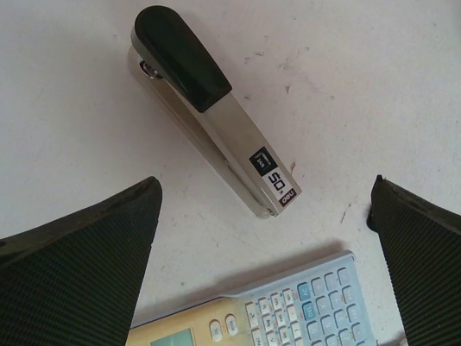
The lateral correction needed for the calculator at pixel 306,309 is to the right.
